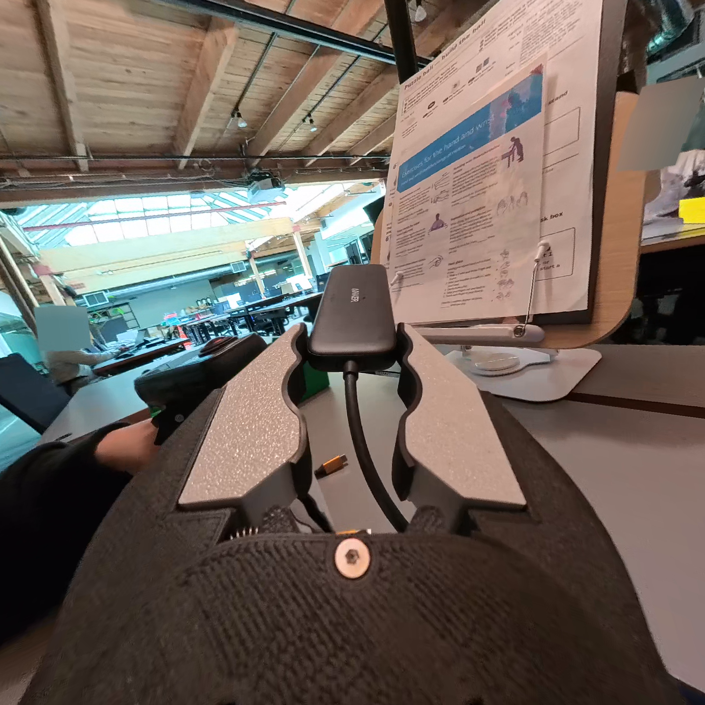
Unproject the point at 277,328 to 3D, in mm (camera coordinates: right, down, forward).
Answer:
(-1132, -370, 4483)

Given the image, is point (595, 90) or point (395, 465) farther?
point (595, 90)

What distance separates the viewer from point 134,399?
0.875 m

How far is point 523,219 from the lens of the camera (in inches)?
12.38

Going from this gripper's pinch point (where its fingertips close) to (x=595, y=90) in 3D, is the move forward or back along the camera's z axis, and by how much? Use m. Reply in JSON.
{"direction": "forward", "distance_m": 0.123}

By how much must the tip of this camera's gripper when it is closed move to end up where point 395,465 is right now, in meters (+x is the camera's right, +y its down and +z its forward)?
(0.012, 0.045, -0.071)

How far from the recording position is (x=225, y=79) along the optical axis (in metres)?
3.540

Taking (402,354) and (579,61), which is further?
(579,61)

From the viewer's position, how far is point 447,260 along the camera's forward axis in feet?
1.260

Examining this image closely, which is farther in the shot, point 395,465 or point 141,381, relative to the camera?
point 141,381

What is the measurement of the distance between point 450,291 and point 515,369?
0.514 feet

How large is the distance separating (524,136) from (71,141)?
5260 mm

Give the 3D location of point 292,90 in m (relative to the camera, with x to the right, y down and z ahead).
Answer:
(-0.805, -3.536, 3.992)

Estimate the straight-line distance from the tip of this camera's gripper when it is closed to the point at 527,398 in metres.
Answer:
0.298

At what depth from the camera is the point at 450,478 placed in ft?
0.219

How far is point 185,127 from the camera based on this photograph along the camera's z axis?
398.3 centimetres

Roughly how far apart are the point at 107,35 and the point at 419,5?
297.9 centimetres

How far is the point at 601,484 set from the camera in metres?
0.226

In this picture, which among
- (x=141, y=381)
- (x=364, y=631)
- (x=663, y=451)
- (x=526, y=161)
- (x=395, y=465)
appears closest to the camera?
(x=364, y=631)

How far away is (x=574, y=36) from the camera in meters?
0.299

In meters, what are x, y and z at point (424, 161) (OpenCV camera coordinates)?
(0.106, -0.281, 0.435)

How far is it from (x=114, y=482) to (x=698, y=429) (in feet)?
1.605

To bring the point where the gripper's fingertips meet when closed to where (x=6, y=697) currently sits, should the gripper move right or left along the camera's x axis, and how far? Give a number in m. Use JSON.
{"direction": "left", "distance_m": 0.233}

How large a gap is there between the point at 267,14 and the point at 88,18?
1.485 meters

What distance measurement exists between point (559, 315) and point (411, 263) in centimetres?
21.4

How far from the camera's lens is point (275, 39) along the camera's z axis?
123.19 inches

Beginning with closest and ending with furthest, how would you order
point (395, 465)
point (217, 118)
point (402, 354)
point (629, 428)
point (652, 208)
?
point (395, 465) → point (402, 354) → point (629, 428) → point (652, 208) → point (217, 118)
